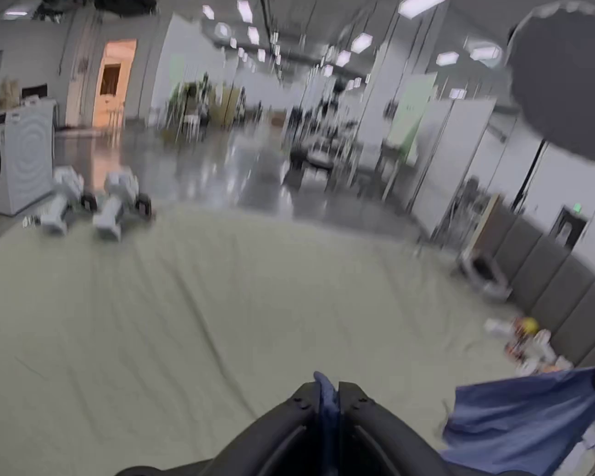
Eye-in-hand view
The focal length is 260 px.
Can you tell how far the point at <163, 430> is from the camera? 0.265 meters
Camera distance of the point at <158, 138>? 4.604 meters
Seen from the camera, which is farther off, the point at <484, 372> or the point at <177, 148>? the point at <177, 148>
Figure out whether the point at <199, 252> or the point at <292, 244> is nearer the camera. the point at <199, 252>
